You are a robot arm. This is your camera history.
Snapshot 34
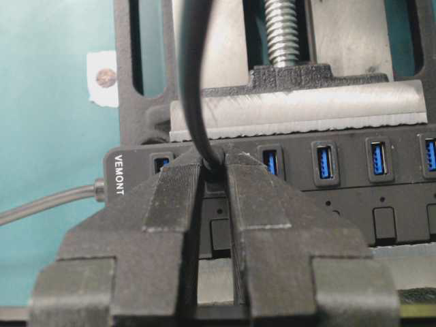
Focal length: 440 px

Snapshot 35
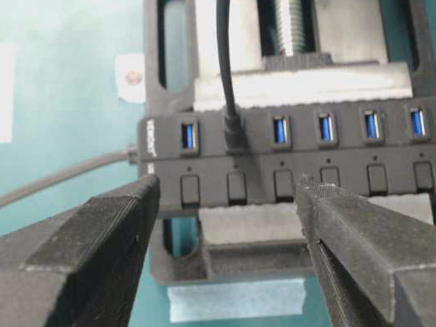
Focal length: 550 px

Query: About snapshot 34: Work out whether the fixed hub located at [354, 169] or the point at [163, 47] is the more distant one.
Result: The point at [163, 47].
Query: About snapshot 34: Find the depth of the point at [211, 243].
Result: ~0.171 m.
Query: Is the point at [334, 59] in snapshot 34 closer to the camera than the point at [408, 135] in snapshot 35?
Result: Yes.
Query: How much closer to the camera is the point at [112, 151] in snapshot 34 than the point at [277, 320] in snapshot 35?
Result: 0.108 m.
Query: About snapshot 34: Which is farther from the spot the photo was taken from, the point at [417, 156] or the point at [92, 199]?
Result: The point at [92, 199].
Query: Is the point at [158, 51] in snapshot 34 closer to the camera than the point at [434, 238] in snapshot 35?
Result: No.
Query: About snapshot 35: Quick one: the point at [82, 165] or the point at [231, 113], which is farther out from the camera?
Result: The point at [82, 165].
